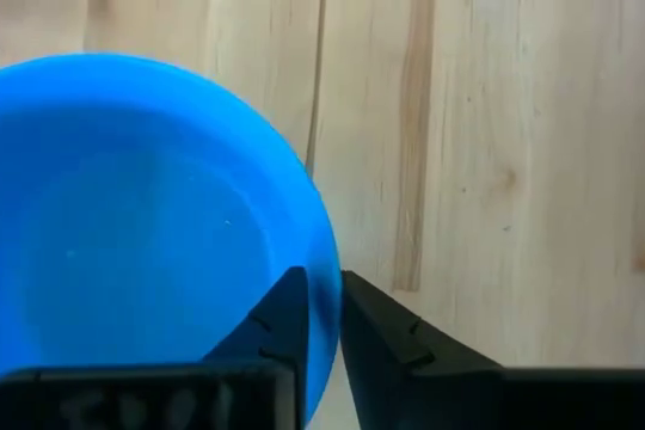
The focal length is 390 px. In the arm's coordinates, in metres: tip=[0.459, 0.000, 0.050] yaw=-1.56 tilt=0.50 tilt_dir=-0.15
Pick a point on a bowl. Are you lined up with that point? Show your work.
Bowl: at (111, 227)
Where the gripper would land: (313, 283)
Offset right in the image: about -0.069 m
Offset up in the image: about 0.020 m
Image right, in the arm's axes = (cos(yaw), sin(yaw)) = (cos(-1.56), sin(-1.56)) = (0.011, -1.000)
Image up, in the arm's axes = (-sin(yaw), cos(yaw)) = (1.000, 0.011)
Move = offset right * image right + offset up * image up = -0.069 * (0.011, -1.000) + 0.020 * (1.000, 0.011) = (0.019, 0.069) m
Goal = tip + move = (0.459, 0.000) + (0.019, 0.069) = (0.478, 0.069) m
Distance to move = sqrt(0.019^2 + 0.069^2) = 0.072 m
Lined up (within 0.02 m)? 0.072 >= 0.02, so no
